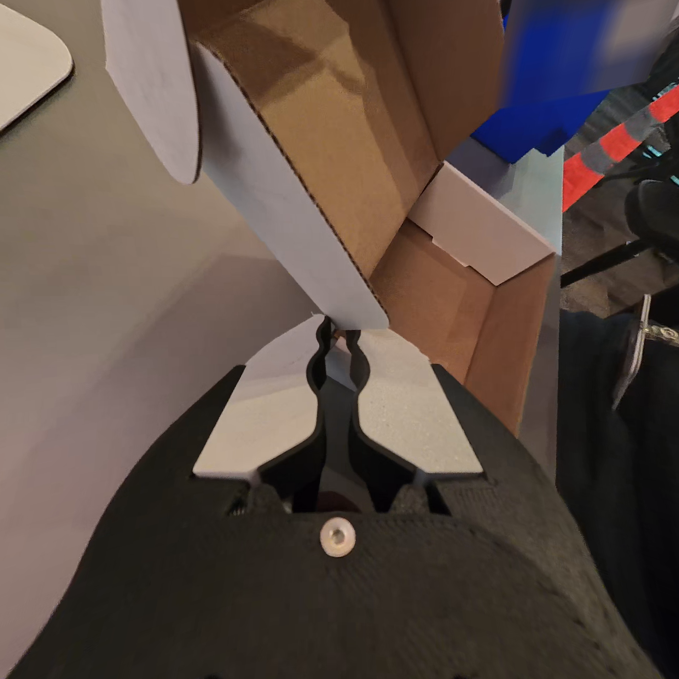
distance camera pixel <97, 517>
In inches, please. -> Measured from the camera, pixel <97, 517> is 4.9in away.
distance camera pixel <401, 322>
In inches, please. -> Measured from the camera, pixel <401, 322> is 8.2in away.
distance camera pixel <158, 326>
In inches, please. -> Measured from the camera, pixel <158, 326> is 6.1in away.
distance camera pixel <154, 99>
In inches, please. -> Measured from the camera, pixel <154, 99> is 2.6in away.
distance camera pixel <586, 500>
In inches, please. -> Measured from the camera, pixel <586, 500> is 8.2in away.
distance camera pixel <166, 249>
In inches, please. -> Measured from the camera, pixel <166, 249> is 6.7in away.
